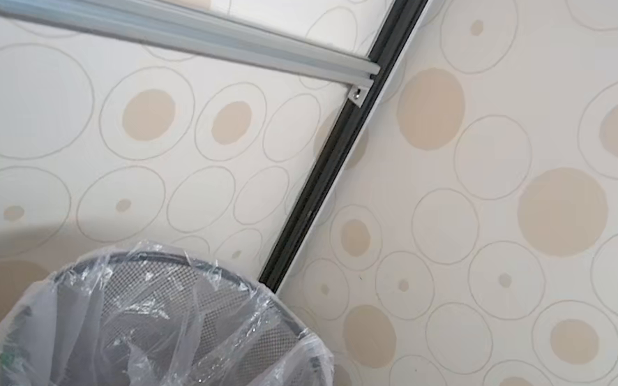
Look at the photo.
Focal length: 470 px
<question>Estimate the distance between the camera and the surface at (x=481, y=179). I need it in centimetres.</question>
<answer>As far as I can tell, the surface at (x=481, y=179) is 63.5 centimeters from the camera.</answer>
<question>How far does the camera sit from the surface at (x=343, y=111), in centimetres?</question>
<answer>The depth of the surface at (x=343, y=111) is 74.1 centimeters.</answer>
<question>Which of the surface at (x=63, y=93) or the surface at (x=570, y=353) is the shorter distance from the camera?</question>
<answer>Of the surface at (x=63, y=93) and the surface at (x=570, y=353), nearest the camera position is the surface at (x=63, y=93).</answer>
<question>At what distance from the camera does the surface at (x=399, y=342) appear, in centimetres?</question>
<answer>From the lens, the surface at (x=399, y=342) is about 73.0 centimeters away.</answer>
<question>Estimate the distance between the camera and the surface at (x=617, y=304). I need it in centimetres.</question>
<answer>Seen from the camera, the surface at (x=617, y=304) lies at a depth of 53.3 centimeters.</answer>
<question>What's the z-distance of the surface at (x=196, y=295) from the camera, in centimetres?</question>
<answer>The range from the camera to the surface at (x=196, y=295) is 44.2 centimeters.</answer>
